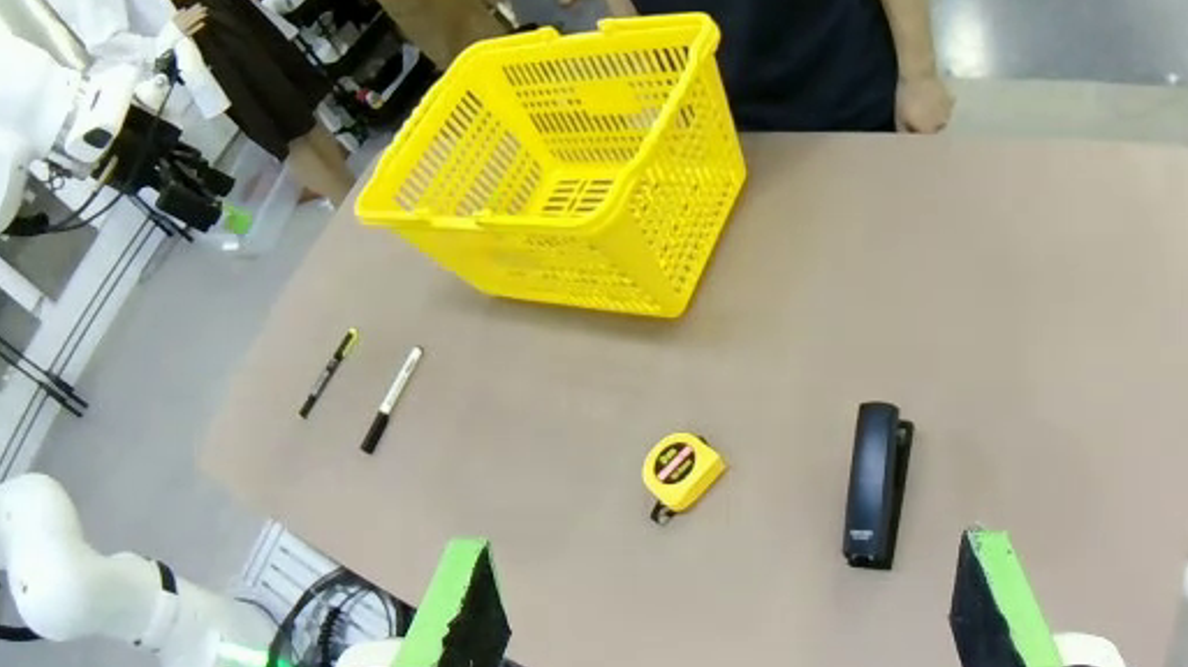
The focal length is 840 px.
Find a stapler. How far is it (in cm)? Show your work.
Pixel: (876, 482)
Edges: (864, 568), (888, 403)
Span in pixels = sqrt((888 - 864)^2 + (568 - 403)^2) = 167 px
Physical span ≈ 12.0 cm
Depth = focal length * physical span / span in pixels = 840 * 12.0 / 167 = 60.4 cm
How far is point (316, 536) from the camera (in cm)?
83.1
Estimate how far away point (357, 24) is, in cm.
301.2
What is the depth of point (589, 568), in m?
0.679
